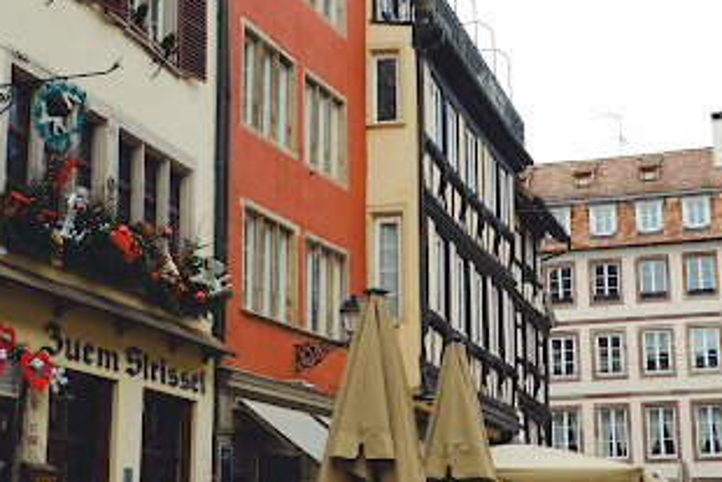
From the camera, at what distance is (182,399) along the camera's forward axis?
17.6 m

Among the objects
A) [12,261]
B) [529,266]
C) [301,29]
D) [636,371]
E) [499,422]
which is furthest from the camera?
[636,371]

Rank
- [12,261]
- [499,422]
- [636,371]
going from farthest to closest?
1. [636,371]
2. [499,422]
3. [12,261]

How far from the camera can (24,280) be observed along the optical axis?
538 inches

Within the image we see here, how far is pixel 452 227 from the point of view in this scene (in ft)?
89.1

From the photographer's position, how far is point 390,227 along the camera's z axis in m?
24.2

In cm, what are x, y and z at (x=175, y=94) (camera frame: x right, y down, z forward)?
(-244, -194, 1807)

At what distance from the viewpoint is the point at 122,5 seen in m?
16.8

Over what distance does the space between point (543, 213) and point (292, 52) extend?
16943 millimetres

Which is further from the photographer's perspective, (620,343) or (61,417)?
(620,343)

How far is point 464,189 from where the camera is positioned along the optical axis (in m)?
28.7

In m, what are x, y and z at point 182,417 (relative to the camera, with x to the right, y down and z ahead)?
(-2.31, 2.29, 17.81)

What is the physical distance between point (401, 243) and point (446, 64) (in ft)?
15.5

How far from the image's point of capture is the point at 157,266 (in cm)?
1624

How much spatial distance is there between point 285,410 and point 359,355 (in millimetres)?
7155

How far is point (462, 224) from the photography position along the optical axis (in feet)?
93.7

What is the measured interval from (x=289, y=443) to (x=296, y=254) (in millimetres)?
3454

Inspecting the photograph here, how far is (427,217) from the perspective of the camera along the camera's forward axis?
976 inches

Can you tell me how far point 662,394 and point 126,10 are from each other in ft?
136

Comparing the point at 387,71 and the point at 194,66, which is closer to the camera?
the point at 194,66

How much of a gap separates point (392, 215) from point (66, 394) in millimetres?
10294

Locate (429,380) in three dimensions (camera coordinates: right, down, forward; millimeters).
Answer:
(1260, 2553, 24888)
